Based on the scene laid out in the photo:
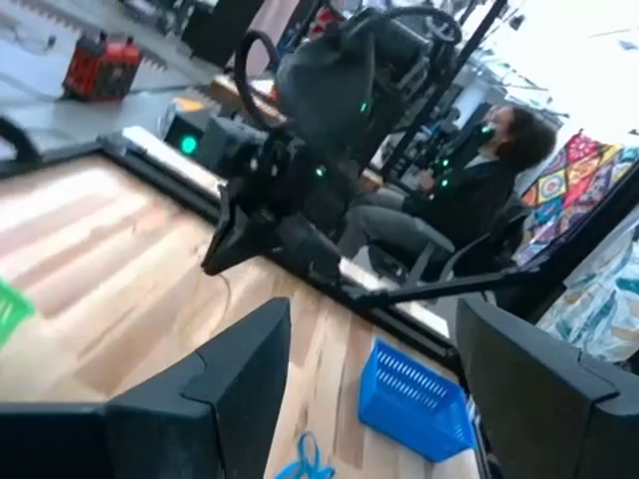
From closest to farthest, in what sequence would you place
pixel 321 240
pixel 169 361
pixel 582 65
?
pixel 321 240
pixel 169 361
pixel 582 65

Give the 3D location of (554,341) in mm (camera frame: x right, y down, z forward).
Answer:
(44, 19, 78)

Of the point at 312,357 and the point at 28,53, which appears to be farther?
the point at 28,53

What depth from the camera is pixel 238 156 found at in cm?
32.5

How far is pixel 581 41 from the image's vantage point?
4254mm

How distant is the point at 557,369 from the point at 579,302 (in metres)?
3.475

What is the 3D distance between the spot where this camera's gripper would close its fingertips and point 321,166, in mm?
267

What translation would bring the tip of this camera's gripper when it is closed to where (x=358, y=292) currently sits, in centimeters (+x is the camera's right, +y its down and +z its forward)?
(5.5, 7.3, 65.5)

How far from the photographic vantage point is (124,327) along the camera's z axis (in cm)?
46.6

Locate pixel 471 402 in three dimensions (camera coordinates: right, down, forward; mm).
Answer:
(246, 263, 679)

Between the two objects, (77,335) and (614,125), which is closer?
(77,335)

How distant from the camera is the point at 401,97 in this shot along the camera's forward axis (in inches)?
13.78

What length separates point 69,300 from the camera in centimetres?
45.8

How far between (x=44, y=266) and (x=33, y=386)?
0.155 m

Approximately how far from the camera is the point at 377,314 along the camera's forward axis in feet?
2.485

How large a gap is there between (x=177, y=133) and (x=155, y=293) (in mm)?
1985

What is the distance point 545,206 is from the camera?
380.4 cm

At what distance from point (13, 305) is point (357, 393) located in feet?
1.324

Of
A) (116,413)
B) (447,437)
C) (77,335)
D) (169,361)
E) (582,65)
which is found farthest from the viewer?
(582,65)

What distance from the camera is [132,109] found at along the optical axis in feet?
10.923

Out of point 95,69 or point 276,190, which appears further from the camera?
point 95,69

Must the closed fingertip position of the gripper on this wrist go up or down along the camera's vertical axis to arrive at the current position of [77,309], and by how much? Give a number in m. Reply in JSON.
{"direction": "down", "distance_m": 0.052}

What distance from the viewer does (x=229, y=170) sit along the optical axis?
0.330 metres

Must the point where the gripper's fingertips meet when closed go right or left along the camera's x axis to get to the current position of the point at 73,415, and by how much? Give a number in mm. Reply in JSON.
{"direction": "left", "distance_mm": 35}

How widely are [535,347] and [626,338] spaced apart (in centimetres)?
295.3

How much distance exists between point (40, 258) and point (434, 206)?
178.4cm

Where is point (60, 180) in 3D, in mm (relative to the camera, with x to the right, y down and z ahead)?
(-361, -83, 616)
